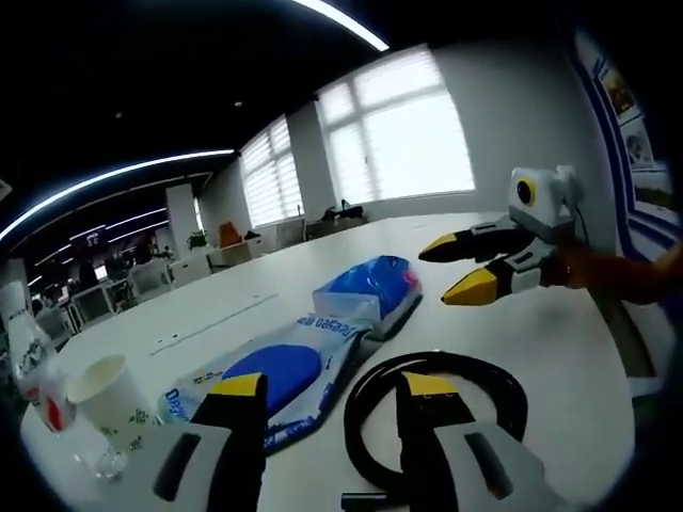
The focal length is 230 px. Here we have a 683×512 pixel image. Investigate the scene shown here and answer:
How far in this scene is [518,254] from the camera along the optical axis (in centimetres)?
16.4

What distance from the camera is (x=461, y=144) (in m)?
1.695

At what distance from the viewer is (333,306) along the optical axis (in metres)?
0.276

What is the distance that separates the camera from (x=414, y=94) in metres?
1.786

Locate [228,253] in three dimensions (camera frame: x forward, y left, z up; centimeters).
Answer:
(290.4, 152.3, 23.0)

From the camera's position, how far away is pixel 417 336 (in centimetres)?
23.4

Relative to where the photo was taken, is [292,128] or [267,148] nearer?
[292,128]

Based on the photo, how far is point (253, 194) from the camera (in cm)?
404.2

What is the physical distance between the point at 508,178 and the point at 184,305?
7.786 ft

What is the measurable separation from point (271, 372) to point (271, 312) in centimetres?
20.1

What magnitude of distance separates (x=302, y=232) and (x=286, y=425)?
2.742m

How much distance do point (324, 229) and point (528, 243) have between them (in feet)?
8.174

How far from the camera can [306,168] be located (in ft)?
9.792

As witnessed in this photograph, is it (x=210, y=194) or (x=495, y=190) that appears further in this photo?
(x=210, y=194)

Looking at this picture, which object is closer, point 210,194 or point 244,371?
point 244,371

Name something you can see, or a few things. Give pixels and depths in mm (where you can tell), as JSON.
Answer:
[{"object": "plumper blue pouch", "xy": [372, 289], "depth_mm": 248}, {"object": "white paper cup", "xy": [107, 389]}, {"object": "clear plastic bottle", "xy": [26, 357]}, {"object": "long white table", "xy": [555, 352]}, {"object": "flat blue-and-white packet", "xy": [280, 368], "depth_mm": 197}]

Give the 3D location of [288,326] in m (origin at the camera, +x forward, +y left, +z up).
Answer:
(0.270, 0.061, -0.071)

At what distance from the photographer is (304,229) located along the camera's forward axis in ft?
9.123
